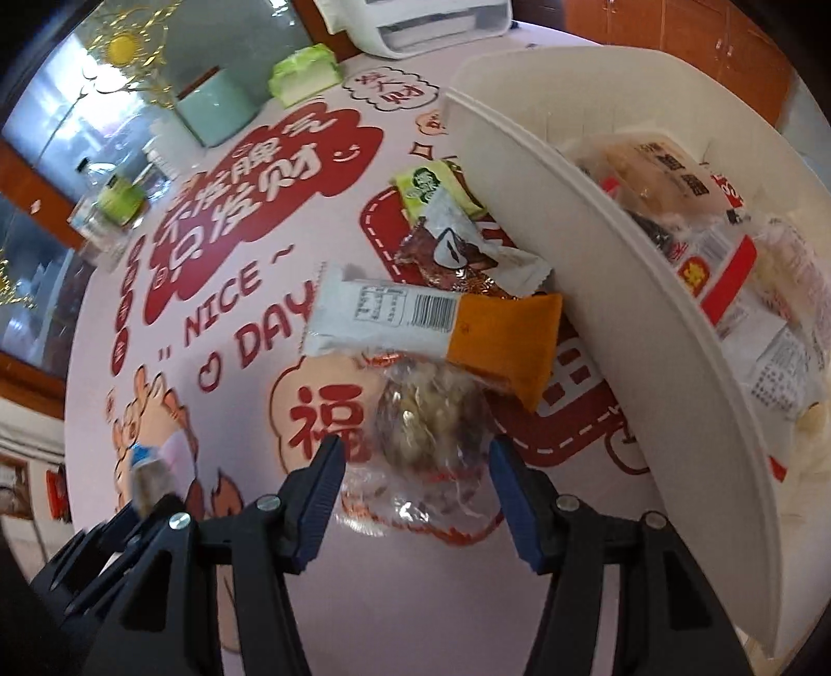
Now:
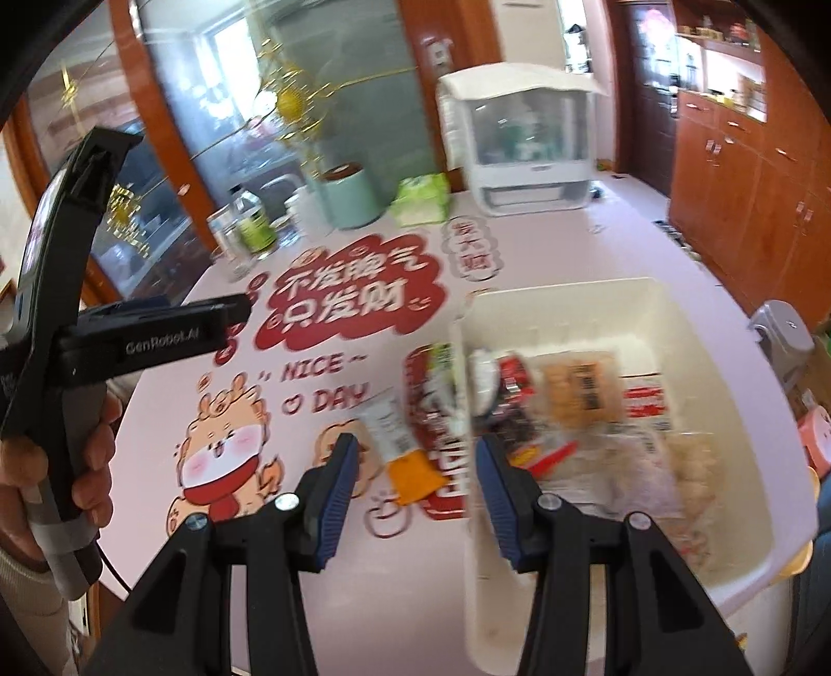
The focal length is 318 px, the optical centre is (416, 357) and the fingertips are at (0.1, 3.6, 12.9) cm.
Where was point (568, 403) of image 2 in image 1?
[669, 189]
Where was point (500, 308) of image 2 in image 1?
[506, 76]
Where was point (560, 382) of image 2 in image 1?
[640, 165]
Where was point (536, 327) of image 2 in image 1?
[549, 115]
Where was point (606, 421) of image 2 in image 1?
[720, 213]
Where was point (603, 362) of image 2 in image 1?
[666, 142]
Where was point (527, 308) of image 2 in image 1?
[536, 80]
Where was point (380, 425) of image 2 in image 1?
[368, 325]
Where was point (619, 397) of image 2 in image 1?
[711, 180]
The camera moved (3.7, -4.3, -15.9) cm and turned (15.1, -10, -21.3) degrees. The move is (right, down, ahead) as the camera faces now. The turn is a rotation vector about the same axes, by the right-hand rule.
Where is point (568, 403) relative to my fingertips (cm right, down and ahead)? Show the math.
In image 1: (669, 189)
Lens distortion: too large to triangulate
Depth ~ 25.3 cm
Right of the camera ~ 13.3 cm
Down from the camera ~ 3.9 cm
Offset = (right, down, depth) - fingertips = (13.3, 3.9, 25.3) - (0.1, 3.6, 12.9) = (13.2, 0.3, 12.4) cm
Is that point where the fingertips would close? no
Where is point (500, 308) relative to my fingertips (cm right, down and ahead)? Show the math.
In image 1: (506, 76)
Lens distortion: too large to triangulate
Depth ~ 30.8 cm
Right of the camera ~ 8.4 cm
Down from the camera ~ -5.0 cm
Offset = (right, down, depth) - fingertips = (8.4, -5.0, 30.8) - (0.1, 3.6, 12.9) = (8.3, -8.6, 17.9) cm
Is that point where the fingertips would close? no
